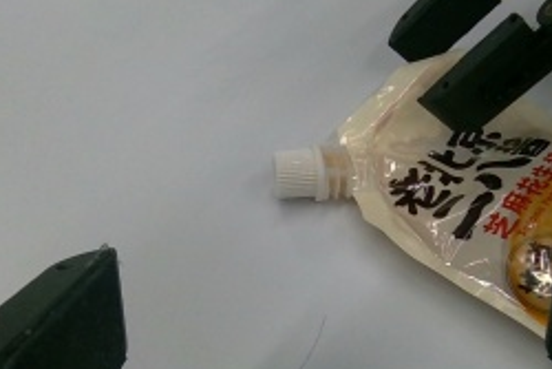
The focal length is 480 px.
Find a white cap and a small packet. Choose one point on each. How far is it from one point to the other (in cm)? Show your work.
White cap: pixel (301, 177), depth ≈ 17.5 cm
Small packet: pixel (511, 191), depth ≈ 15.7 cm
Offset in the image plane ≈ 6.9 cm
Depth offset = 17.5 - 15.7 = 1.8 cm
Total distance = √(offset in the image plane² + depth offset²) = √(6.9² + 1.8²) = 7.1 cm
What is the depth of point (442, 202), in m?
0.163
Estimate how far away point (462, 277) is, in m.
0.152
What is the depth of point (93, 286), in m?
0.080
